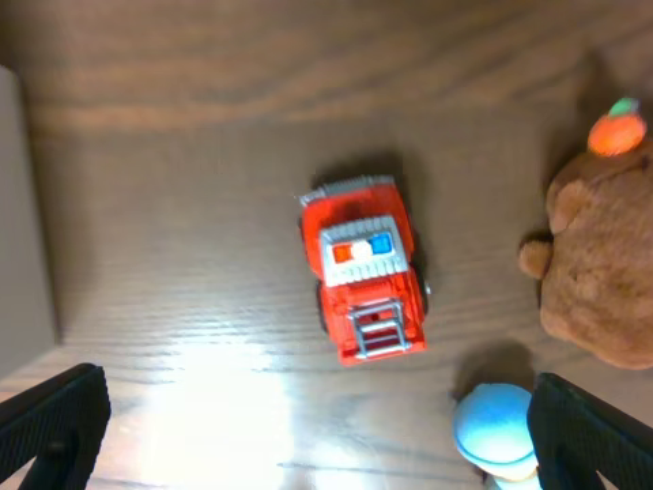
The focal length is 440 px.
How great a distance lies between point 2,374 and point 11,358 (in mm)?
10

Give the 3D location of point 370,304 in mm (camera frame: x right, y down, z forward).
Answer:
(22, 29, 219)

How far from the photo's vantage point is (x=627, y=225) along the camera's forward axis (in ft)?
0.676

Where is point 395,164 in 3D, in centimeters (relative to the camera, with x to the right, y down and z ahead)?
(4.1, -4.9, 26.8)

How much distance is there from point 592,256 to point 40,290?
318 mm

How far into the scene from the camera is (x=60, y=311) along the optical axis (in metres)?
0.291

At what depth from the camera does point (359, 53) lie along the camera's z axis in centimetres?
26.0

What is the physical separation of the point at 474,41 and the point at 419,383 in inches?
8.32

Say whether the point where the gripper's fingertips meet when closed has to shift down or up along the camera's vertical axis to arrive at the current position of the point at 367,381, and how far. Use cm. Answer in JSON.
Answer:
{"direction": "down", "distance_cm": 5.5}

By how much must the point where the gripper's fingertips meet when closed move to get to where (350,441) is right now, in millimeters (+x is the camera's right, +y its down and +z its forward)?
(19, 98, 202)

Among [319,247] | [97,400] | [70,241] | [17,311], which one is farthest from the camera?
[70,241]

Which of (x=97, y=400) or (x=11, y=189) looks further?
(x=11, y=189)

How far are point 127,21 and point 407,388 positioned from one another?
0.949 ft

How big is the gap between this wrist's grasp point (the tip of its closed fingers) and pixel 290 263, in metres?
0.188

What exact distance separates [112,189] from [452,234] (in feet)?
0.711

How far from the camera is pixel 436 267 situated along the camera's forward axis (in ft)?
0.909

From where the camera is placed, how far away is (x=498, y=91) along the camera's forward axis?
260mm

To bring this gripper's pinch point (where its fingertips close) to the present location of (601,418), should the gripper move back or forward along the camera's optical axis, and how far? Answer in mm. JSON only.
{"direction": "back", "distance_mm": 23}

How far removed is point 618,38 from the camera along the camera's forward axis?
0.253 meters

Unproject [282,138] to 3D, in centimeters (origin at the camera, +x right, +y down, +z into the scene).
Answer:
(-2.7, -6.5, 26.9)

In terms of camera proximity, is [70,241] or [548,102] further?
[70,241]

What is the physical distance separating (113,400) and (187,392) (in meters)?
0.053

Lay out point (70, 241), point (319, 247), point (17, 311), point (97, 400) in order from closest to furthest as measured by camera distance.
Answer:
point (97, 400)
point (319, 247)
point (17, 311)
point (70, 241)

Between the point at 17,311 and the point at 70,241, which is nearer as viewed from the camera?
the point at 17,311

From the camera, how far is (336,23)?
258 millimetres

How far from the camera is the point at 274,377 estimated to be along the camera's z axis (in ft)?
0.959

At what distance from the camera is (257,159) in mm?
271
